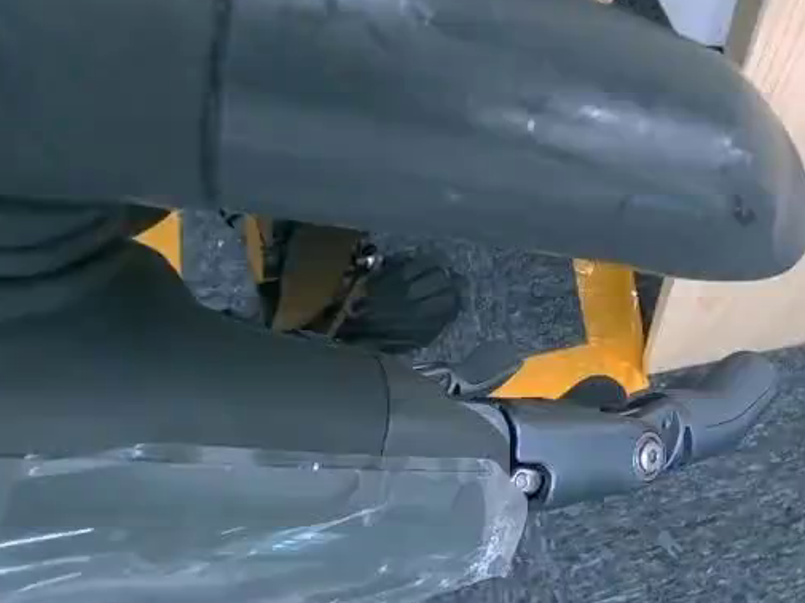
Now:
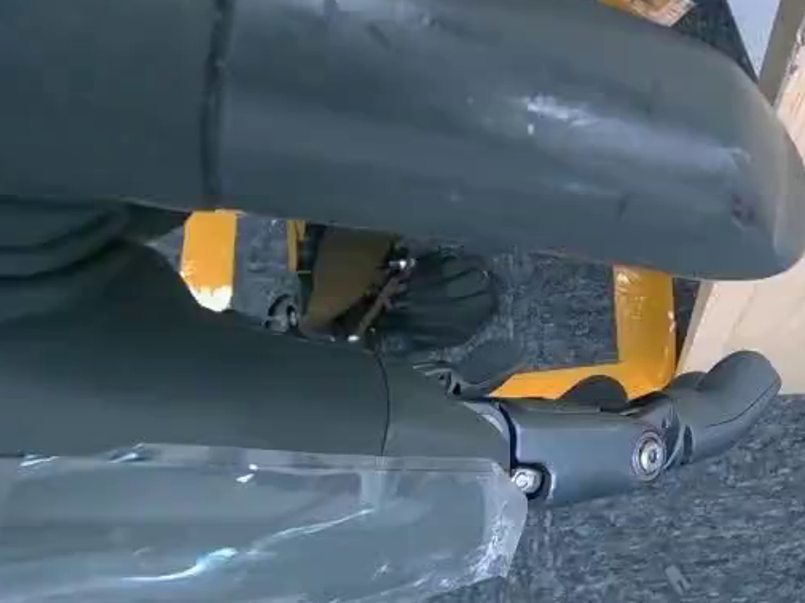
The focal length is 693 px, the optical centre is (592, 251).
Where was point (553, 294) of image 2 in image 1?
[515, 284]
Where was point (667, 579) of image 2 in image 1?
[660, 546]
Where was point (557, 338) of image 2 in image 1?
[524, 327]
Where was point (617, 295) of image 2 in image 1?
[579, 279]
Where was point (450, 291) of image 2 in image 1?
[412, 292]
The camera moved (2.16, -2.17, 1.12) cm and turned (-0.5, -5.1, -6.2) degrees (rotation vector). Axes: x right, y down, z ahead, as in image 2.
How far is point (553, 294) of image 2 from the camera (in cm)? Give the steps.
In image 1: (515, 284)
Lens distortion: small
Corrected for the turn = (515, 284) rotated by (0.5, 5.1, 6.2) degrees = (574, 273)
Disparity in x = 574 - 553 = 21 px
Pixels from centre = 574 - 592 = -18 px
Depth = (focal length * move right - pixels from centre * move ahead) / disparity = (693 * 2.16 - (-18) * 1.12) / 21 = (1496.88 - (-20.16)) / 21 = 1517.04 / 21 = 72.2 cm
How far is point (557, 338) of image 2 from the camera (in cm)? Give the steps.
In image 1: (524, 327)
Lens distortion: small
Corrected for the turn = (524, 327) rotated by (0.5, 5.1, 6.2) degrees = (578, 316)
Disparity in y = 316 - 338 = -22 px
Pixels from centre = 316 - 251 = 65 px
Depth = (focal length * move down - pixels from centre * move ahead) / disparity = (693 * (-2.17) - 65 * 1.12) / (-22) = (-1503.81 - 72.8) / (-22) = -1576.61 / (-22) = 71.7 cm
